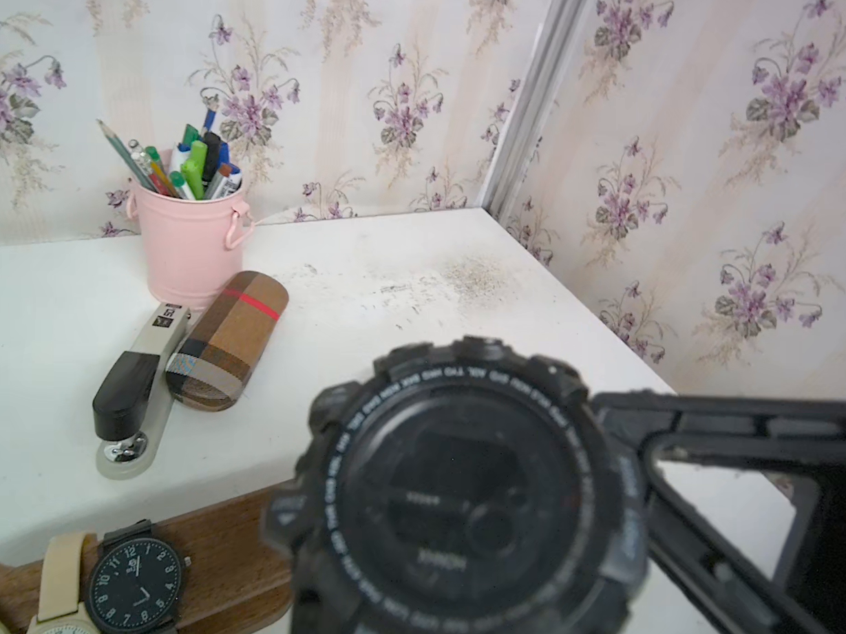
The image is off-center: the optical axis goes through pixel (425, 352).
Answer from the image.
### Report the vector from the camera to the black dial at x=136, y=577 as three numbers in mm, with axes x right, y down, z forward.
-133, 99, 218

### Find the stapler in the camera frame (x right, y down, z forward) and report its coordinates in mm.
-196, 32, 316

